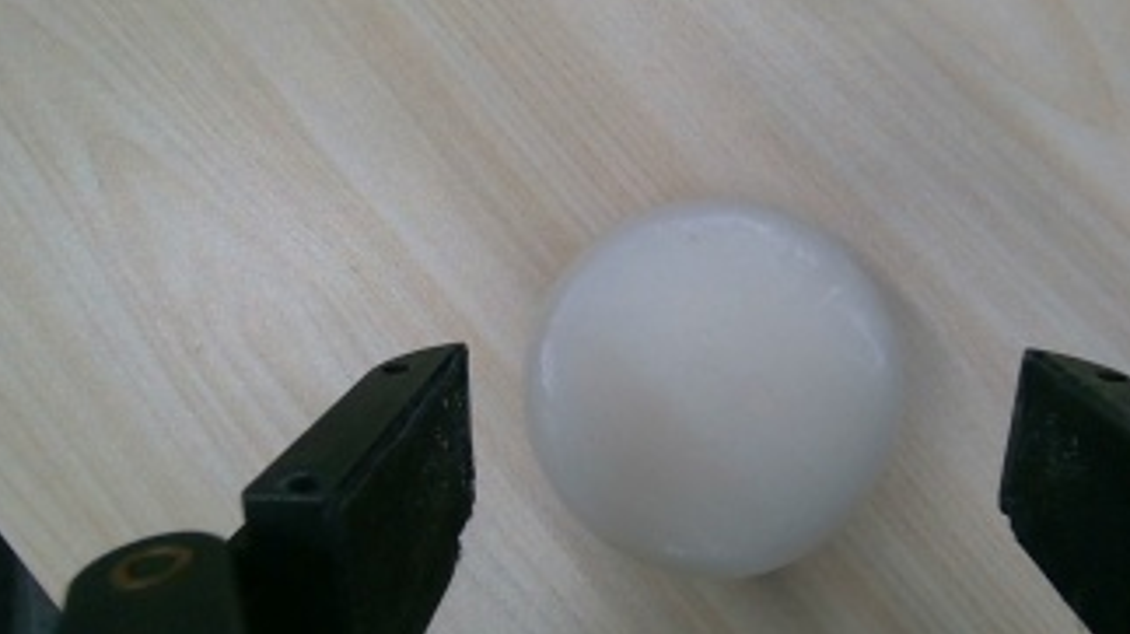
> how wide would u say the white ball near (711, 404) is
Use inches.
2.4in
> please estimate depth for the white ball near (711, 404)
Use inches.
4.9in
